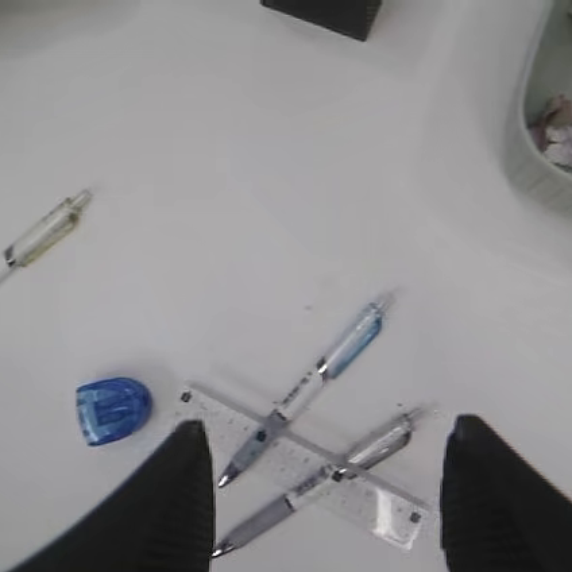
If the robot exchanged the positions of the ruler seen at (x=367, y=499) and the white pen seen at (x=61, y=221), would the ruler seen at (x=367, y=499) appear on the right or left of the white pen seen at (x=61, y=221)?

left

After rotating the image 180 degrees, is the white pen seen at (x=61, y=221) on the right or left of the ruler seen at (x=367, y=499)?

right

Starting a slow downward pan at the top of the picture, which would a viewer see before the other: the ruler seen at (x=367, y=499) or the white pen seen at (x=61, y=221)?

the white pen

